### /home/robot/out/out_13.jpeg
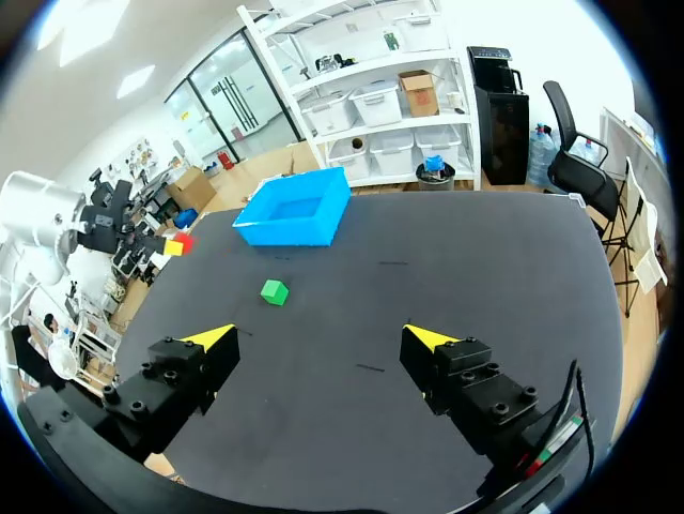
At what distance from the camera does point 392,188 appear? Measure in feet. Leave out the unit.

5.3

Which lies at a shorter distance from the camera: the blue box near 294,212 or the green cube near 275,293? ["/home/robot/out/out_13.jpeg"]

green cube

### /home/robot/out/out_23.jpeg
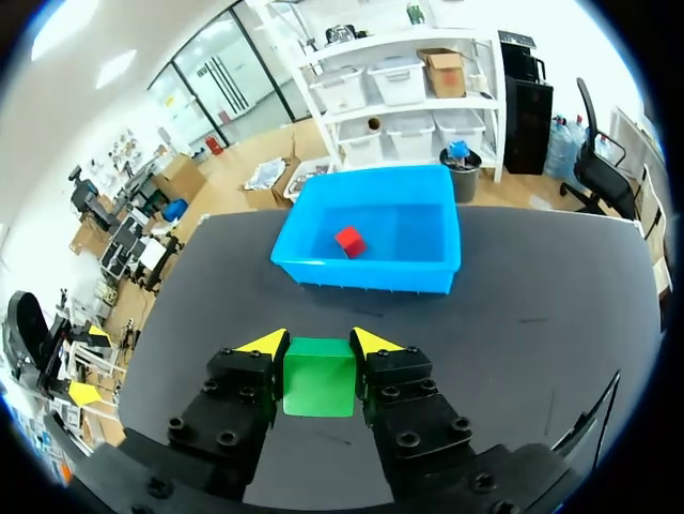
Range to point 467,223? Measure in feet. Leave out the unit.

0.9

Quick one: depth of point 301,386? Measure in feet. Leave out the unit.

0.3

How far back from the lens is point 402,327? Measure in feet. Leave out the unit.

0.8

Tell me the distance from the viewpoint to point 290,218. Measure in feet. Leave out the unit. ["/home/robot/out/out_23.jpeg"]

1.1

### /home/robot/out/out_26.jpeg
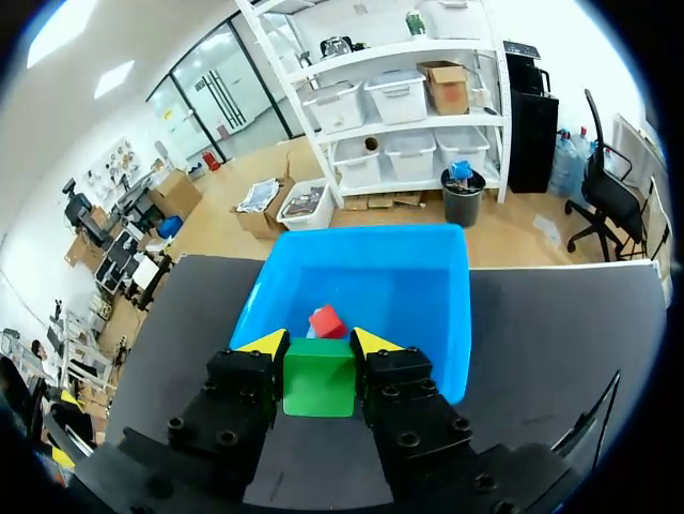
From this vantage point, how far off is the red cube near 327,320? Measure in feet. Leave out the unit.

0.8

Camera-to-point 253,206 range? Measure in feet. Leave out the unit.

5.1

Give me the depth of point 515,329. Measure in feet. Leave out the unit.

0.6

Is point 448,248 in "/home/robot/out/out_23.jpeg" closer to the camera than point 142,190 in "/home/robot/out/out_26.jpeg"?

yes

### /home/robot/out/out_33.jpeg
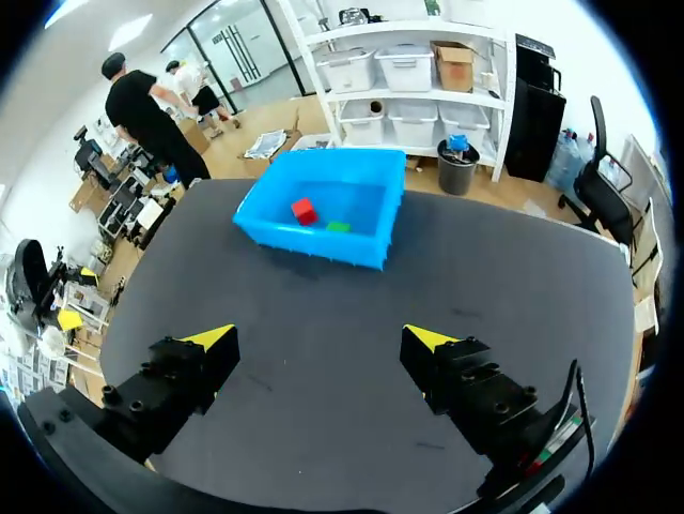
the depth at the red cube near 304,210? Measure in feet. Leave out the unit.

1.1

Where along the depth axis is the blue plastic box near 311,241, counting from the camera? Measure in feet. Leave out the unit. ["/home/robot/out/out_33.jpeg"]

0.9

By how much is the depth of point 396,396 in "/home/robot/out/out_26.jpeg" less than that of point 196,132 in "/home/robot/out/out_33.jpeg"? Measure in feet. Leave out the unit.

8.3

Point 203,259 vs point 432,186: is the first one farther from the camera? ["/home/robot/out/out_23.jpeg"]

yes

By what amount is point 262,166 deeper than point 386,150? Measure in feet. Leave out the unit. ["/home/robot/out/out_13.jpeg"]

6.2

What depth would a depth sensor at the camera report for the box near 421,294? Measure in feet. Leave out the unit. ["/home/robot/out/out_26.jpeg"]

0.8

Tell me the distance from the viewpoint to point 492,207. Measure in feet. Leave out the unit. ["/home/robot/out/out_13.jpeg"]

1.1

